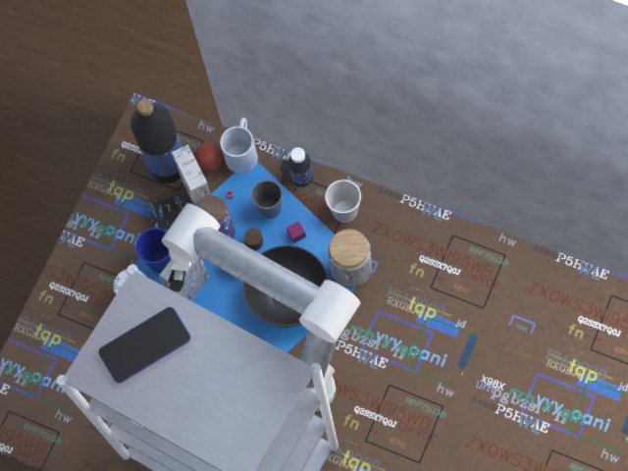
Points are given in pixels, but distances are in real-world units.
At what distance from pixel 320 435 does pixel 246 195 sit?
0.65m

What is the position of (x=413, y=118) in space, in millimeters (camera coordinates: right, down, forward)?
(241, -284, 3676)

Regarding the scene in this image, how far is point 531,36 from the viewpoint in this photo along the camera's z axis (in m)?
3.06

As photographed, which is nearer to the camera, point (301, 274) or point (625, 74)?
point (625, 74)

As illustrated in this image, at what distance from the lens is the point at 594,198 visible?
366.4 centimetres

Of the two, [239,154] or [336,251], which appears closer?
[336,251]

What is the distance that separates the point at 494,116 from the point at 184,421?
49.39 inches

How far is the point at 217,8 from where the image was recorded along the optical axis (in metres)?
3.57

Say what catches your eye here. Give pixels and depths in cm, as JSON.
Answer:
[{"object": "cup", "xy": [153, 249], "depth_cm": 331.1}, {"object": "mug", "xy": [238, 148], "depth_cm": 339.4}]

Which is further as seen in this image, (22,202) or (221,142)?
(22,202)

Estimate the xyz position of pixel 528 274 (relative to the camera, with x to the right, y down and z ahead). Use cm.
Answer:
(45.9, 8.3, 325.5)

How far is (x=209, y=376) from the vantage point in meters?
2.59

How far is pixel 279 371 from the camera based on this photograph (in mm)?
2584

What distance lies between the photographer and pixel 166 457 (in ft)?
9.68

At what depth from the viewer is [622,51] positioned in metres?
2.97

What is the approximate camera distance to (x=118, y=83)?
4395 mm

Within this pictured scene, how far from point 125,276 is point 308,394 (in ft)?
2.02

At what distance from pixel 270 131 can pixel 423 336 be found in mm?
1119
